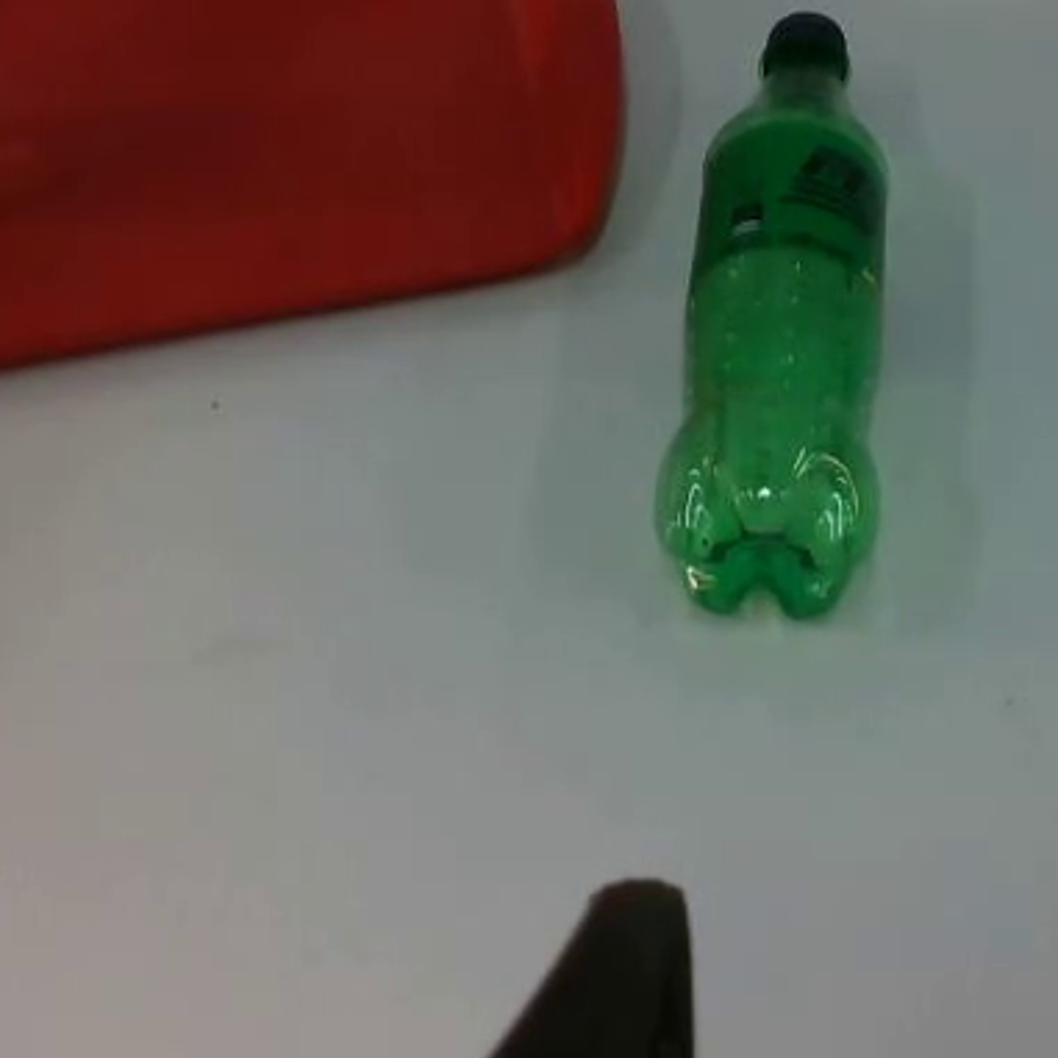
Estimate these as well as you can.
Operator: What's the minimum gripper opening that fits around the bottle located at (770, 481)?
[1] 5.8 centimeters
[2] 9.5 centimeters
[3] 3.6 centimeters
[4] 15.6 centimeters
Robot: [1] 5.8 centimeters
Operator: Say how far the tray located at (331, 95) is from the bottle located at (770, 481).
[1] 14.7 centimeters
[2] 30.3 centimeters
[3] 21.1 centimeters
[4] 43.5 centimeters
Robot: [2] 30.3 centimeters
